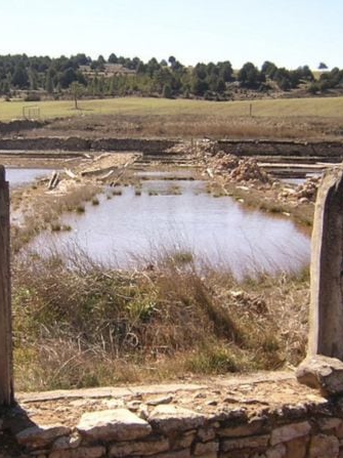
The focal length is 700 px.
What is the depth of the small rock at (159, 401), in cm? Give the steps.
Opposite edges: (146, 403), (173, 396)
Real size: about 18.1 cm
Size in pixels = sqrt((173 - 146)^2 + (403 - 396)^2) = 28 px
Depth = focal length * real size / size in pixels = 700 * 18.1 / 28 = 452.5 cm
